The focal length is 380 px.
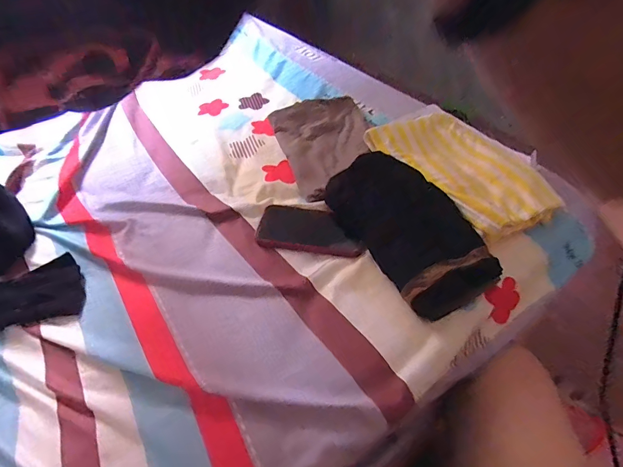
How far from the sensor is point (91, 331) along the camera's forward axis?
1.629 ft

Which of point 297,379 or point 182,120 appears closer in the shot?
point 297,379

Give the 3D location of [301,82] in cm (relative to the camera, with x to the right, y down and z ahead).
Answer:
(-2.2, -32.6, 82.1)

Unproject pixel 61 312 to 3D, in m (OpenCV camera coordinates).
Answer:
(-0.337, 0.106, 0.515)

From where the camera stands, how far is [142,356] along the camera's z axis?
0.471 metres

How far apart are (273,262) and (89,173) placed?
1.341 feet

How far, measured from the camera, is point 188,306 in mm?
513

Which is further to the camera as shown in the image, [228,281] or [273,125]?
[273,125]

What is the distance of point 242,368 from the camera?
1.491ft

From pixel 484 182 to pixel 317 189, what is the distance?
10.08 inches

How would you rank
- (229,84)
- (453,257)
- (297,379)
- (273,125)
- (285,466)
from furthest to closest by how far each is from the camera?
(229,84) > (273,125) > (453,257) > (297,379) > (285,466)

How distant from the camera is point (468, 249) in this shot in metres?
0.497

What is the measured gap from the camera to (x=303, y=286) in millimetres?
524

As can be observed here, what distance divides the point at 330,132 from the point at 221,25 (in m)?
0.542

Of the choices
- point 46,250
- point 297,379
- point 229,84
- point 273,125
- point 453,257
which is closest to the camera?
point 297,379

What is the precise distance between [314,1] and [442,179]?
1.850 feet

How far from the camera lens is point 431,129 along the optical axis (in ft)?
2.135

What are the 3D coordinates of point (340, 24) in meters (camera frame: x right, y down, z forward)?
(0.064, -0.467, 0.852)

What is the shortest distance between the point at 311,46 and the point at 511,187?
599mm

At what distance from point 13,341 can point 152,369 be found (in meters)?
0.196

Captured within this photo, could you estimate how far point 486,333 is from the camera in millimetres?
514

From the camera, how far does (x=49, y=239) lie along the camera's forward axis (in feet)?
1.974
